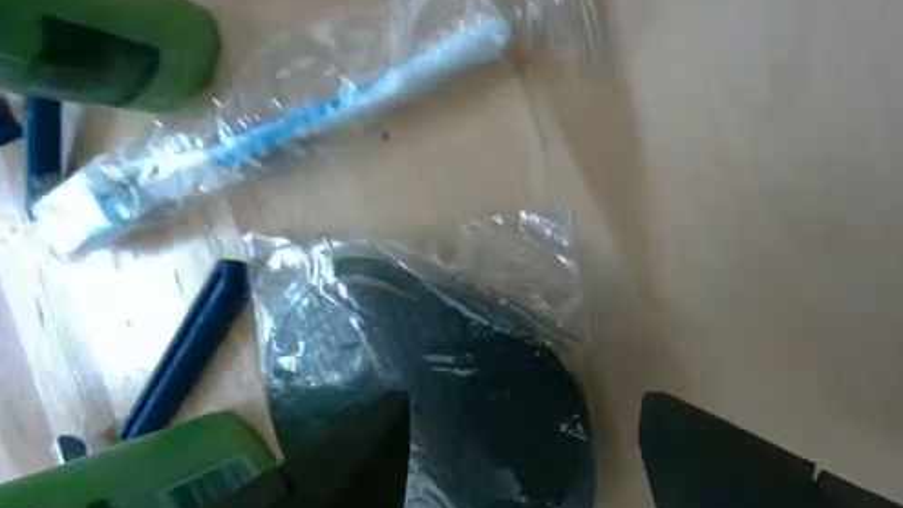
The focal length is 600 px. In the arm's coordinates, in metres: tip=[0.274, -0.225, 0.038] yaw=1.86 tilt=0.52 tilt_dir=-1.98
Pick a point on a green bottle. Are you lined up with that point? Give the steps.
Green bottle: at (83, 42)
Going straight down, the gripper lands at: (557, 410)
Gap right in the image ≈ -0.105 m
Gap up in the image ≈ 0.085 m
Image right, in the arm's axes = (cos(yaw), sin(yaw)) = (cos(1.86), sin(1.86)) = (-0.285, 0.958)
Image up, in the arm's axes = (-sin(yaw), cos(yaw)) = (-0.958, -0.285)
Move = gap right × image right + gap up × image up = -0.105 × (-0.285, 0.958) + 0.085 × (-0.958, -0.285) = (-0.052, -0.125) m
New position = tip + move = (0.274, -0.225) + (-0.052, -0.125) = (0.222, -0.350) m
Length of the move = √((-0.052)² + (-0.125)²) = 0.135 m
Lined up (within 0.02 m)? 0.135 ≥ 0.02, so no
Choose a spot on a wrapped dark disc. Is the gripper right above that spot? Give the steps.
Wrapped dark disc: at (465, 430)
Going straight down, the gripper lands at: (557, 410)
Gap right in the image ≈ -0.023 m
Gap up in the image ≈ -0.006 m
Image right, in the arm's axes = (cos(yaw), sin(yaw)) = (cos(1.86), sin(1.86)) = (-0.285, 0.958)
Image up, in the arm's axes = (-sin(yaw), cos(yaw)) = (-0.958, -0.285)
Move = gap right × image right + gap up × image up = -0.023 × (-0.285, 0.958) + (-0.006) × (-0.958, -0.285) = (0.012, -0.020) m
New position = tip + move = (0.274, -0.225) + (0.012, -0.020) = (0.286, -0.245) m
Length of the move = √(0.012² + (-0.020)²) = 0.023 m
Lined up (within 0.02 m)? 0.023 ≥ 0.02, so no
